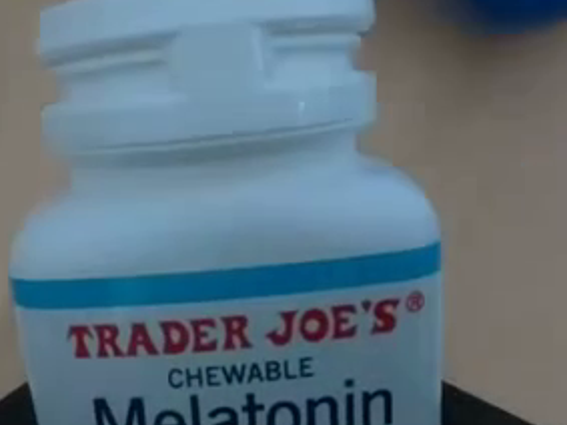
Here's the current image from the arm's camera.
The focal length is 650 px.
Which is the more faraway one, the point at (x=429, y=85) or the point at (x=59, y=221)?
point at (x=429, y=85)
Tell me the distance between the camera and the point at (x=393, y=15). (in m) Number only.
0.208
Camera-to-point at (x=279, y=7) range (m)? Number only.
0.067
